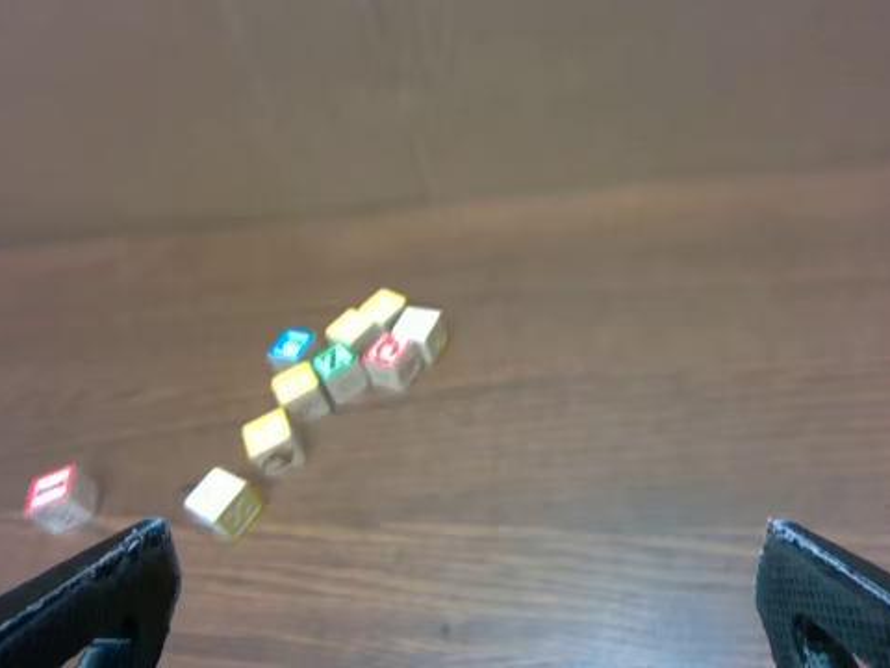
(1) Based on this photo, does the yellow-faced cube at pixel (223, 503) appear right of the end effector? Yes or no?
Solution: no
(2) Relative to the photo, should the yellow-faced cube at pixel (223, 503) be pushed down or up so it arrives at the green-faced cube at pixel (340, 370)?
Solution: up
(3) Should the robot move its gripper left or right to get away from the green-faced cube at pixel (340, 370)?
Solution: right
